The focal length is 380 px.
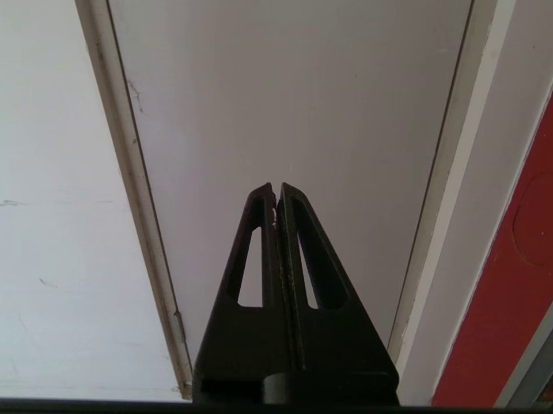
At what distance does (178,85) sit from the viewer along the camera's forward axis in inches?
22.99

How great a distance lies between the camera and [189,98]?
59.6 cm

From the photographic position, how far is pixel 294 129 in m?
0.631

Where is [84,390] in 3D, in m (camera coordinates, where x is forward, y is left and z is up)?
(1.002, 0.543, -0.519)

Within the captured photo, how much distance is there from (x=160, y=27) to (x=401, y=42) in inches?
13.88

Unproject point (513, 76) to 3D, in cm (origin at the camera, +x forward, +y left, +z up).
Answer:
(56.2, -33.2, 18.4)

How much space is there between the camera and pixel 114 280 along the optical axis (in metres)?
0.769

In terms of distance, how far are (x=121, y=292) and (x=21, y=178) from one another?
31.1 cm

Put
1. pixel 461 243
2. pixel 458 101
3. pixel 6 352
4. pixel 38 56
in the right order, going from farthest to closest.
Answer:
1. pixel 6 352
2. pixel 461 243
3. pixel 458 101
4. pixel 38 56

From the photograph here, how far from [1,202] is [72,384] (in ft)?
2.001

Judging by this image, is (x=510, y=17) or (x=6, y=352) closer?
(x=510, y=17)

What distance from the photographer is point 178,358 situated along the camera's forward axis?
3.138ft

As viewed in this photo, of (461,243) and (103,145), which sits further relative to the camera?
(461,243)

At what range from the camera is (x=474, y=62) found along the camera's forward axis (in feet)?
1.911

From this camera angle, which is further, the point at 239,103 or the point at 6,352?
the point at 6,352

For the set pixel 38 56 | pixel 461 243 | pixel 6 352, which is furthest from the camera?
pixel 6 352

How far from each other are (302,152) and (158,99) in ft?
0.838

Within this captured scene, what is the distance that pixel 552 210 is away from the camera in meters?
0.574

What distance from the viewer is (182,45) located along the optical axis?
1.812 feet

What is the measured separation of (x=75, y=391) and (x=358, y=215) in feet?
3.033

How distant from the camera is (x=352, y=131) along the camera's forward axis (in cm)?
63.7

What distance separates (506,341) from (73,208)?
0.812m

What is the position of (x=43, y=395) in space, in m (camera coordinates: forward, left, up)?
(0.995, 0.662, -0.537)
